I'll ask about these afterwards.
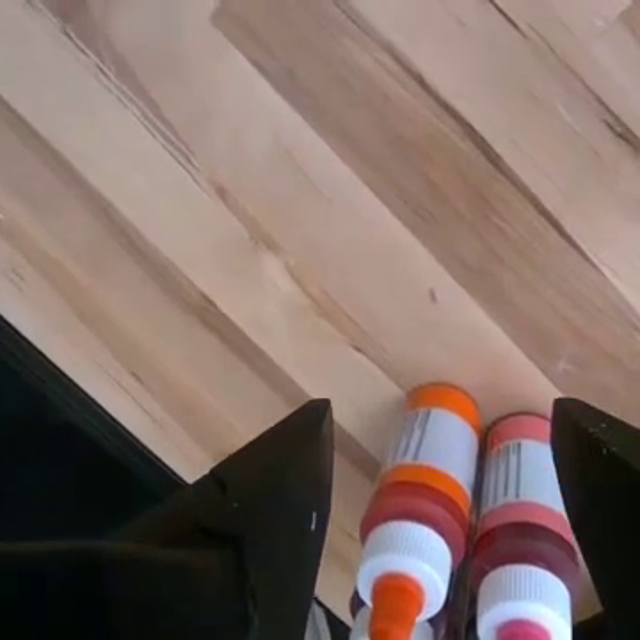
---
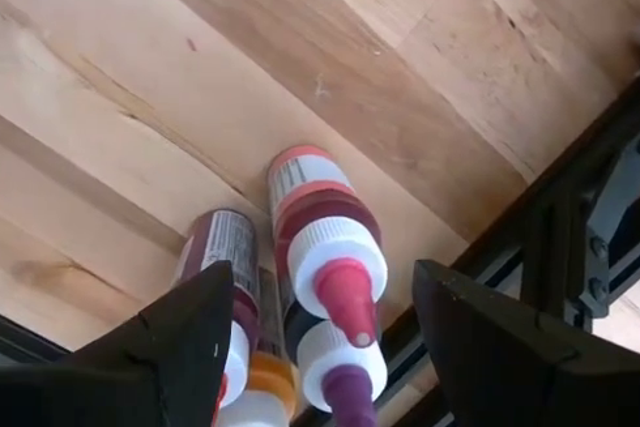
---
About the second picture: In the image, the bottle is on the left.
